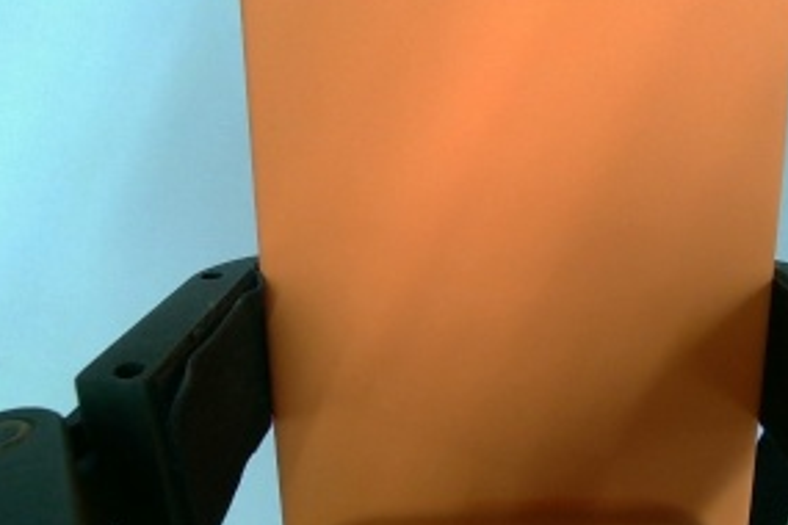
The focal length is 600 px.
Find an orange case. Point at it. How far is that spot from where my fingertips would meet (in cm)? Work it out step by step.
Where the fingertips would meet: at (526, 304), depth ≈ 11.2 cm
Orange case: at (518, 111), depth ≈ 7.6 cm
Ahead = object depth - fingertip depth = 7.6 - 11.2 = -3.6 cm
Right of the fingertips ≈ -0.4 cm
Down from the fingertips ≈ -2.5 cm
Total distance = √(ahead² + right² + down²) = √((-3.6)² + (-0.4)² + (-2.5)²) = 4.4 cm
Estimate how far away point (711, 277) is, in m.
0.081
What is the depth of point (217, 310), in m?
0.075
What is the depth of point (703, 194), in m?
0.078
